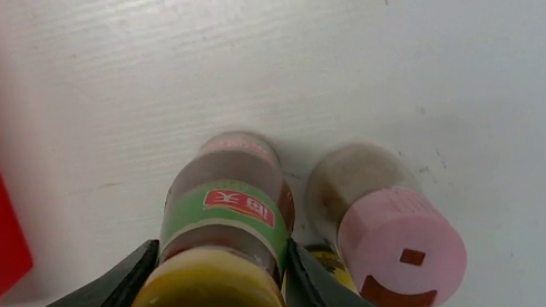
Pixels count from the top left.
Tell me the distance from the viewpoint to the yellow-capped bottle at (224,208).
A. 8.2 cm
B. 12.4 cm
B
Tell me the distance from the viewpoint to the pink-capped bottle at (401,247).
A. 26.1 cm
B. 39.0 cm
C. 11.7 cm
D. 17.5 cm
D
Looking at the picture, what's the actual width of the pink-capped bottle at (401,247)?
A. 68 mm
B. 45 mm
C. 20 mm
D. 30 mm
B
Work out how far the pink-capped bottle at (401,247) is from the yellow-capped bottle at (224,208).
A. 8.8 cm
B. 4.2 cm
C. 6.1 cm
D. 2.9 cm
A
